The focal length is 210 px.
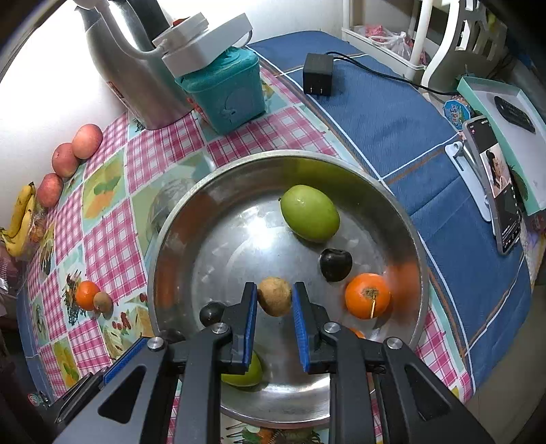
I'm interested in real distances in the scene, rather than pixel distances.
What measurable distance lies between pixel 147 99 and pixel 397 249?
33.9cm

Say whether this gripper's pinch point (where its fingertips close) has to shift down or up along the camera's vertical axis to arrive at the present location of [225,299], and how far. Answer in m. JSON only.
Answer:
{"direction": "down", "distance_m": 0.021}

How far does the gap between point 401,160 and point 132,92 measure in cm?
34.3

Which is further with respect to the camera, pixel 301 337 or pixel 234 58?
pixel 234 58

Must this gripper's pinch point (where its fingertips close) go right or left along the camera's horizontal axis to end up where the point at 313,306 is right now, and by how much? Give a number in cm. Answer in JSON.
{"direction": "right", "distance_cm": 1.9}

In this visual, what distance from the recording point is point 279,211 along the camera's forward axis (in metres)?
0.19

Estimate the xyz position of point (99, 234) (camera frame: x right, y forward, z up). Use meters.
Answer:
(-0.246, 0.223, 0.000)

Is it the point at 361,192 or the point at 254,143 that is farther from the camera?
the point at 254,143

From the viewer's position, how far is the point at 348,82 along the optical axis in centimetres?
22.8

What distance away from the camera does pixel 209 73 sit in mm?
147

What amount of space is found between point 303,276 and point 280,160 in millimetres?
102

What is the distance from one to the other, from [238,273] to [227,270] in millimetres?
11

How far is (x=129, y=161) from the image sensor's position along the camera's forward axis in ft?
0.80

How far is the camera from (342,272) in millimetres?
153

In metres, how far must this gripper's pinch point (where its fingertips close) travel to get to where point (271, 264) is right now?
0.05

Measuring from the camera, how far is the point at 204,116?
0.20 metres

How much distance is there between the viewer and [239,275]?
0.18 m

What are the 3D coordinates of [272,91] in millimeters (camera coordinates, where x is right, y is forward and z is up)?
(0, 240, 199)

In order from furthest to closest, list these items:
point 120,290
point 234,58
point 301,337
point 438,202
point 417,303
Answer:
point 120,290 > point 438,202 > point 234,58 > point 417,303 > point 301,337

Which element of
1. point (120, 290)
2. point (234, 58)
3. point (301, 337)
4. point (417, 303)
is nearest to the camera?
point (301, 337)

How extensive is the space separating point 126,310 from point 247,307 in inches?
7.51

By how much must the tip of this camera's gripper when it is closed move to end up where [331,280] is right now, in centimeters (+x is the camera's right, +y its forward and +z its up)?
(4.6, 3.0, 0.1)

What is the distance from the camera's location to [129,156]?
0.816 ft

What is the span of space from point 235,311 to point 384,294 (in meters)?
0.11

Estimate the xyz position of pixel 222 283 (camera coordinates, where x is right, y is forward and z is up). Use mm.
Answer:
(-45, 182, -44)

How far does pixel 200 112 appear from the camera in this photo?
0.20 m

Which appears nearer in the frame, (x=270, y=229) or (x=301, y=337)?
(x=301, y=337)
